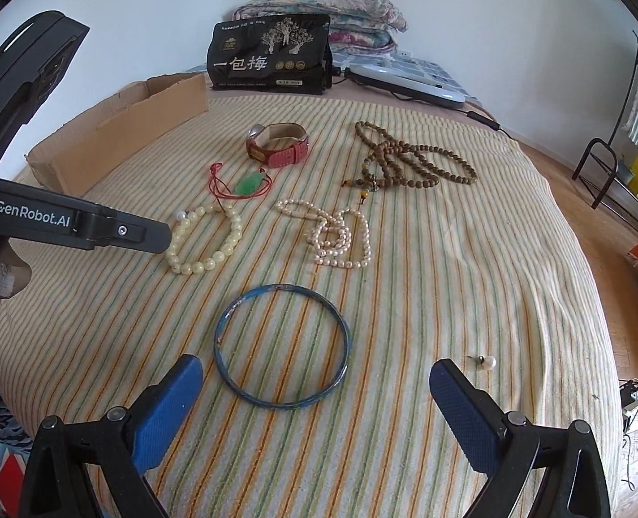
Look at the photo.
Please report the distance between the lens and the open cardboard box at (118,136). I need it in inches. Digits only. 9.0
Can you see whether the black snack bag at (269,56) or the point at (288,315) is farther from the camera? black snack bag at (269,56)
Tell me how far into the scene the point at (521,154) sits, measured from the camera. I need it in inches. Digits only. 13.0
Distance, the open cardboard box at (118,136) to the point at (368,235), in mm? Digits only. 291
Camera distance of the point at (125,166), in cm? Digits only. 24.8
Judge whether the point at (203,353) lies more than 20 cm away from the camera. No.
